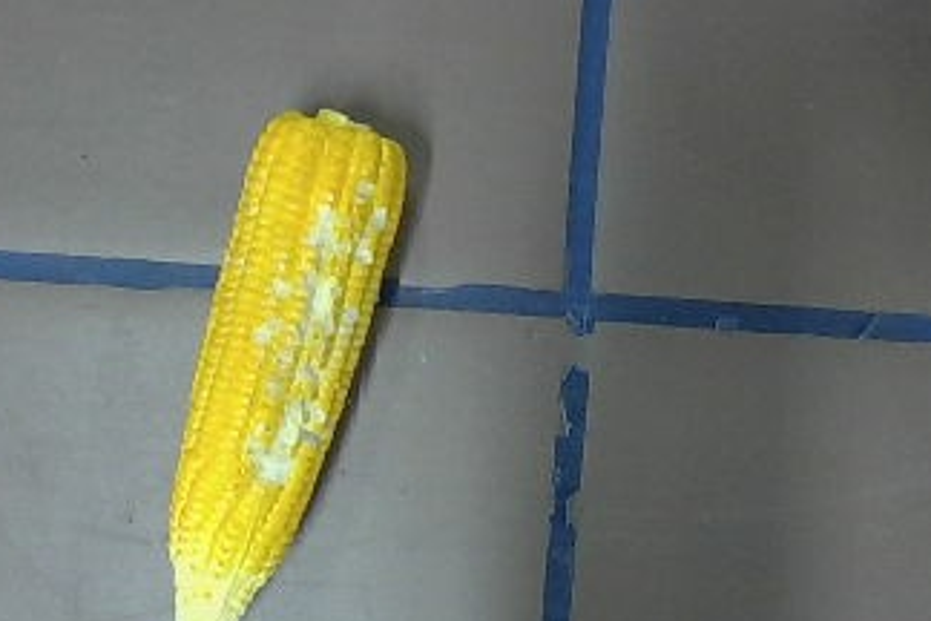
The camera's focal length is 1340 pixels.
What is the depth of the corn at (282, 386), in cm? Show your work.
Real span ≈ 4.7 cm
Edges: (200, 365), (342, 403)
Span in the image = √((342 - 200)² + (403 - 365)²) = 147 px
Distance = focal length × real span / span in the image = 1340 × 4.7 / 147 = 42.8 cm
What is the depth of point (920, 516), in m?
0.474
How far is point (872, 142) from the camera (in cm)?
46.0
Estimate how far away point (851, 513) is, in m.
0.473
